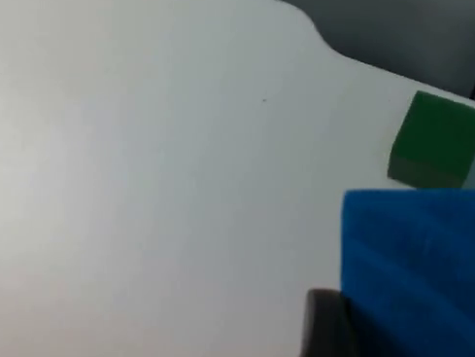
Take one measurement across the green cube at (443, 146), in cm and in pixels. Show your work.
True size ≈ 4.9 cm
Edge pixels: (399, 130), (473, 158)
Apparent size = √((473 − 399)² + (158 − 130)²) = 79 px
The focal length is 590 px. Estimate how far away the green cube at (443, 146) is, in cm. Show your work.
Distance from the camera = focal length × true size / apparent size = 590 × 4.9 / 79 = 36.6 cm
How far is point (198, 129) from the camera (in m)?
0.47
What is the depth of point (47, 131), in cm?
49.1
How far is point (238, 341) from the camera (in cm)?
40.4
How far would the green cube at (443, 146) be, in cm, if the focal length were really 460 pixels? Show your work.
Distance from the camera = focal length × true size / apparent size = 460 × 4.9 / 79 = 28.5 cm
